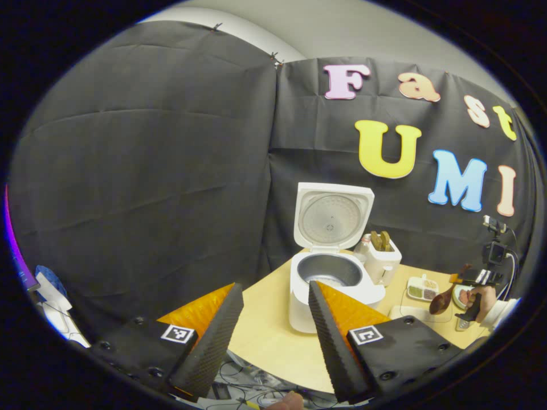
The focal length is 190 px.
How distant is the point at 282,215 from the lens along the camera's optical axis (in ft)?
4.067

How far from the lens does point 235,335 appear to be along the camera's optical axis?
0.400 m

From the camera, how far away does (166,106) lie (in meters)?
0.552

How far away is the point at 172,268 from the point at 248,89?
121.2cm

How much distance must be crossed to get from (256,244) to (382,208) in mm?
877

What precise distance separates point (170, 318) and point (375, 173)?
1030 millimetres

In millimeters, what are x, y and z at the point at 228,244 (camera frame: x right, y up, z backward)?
(-268, -264, -1039)

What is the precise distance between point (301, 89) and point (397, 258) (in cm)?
127.1

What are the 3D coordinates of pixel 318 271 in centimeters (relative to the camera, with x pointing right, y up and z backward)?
(16.7, -28.3, -62.5)

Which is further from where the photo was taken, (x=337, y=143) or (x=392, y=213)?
(x=337, y=143)

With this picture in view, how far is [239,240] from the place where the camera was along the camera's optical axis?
3.652ft

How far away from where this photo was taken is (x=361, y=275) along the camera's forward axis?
0.489 metres

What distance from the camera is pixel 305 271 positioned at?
60.7 centimetres

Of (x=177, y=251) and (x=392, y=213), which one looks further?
(x=392, y=213)

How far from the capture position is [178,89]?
56.0 centimetres

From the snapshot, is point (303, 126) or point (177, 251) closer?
point (177, 251)

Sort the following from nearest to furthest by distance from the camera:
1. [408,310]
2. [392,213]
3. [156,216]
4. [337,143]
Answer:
[408,310]
[156,216]
[392,213]
[337,143]

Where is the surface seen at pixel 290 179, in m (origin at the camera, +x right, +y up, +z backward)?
(0.111, 0.185, -1.153)

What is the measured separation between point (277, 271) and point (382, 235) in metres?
0.511

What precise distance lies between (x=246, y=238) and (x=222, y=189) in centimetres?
42.3

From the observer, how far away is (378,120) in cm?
78.3

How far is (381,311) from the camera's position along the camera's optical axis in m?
0.464

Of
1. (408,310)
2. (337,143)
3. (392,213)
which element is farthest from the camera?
(337,143)
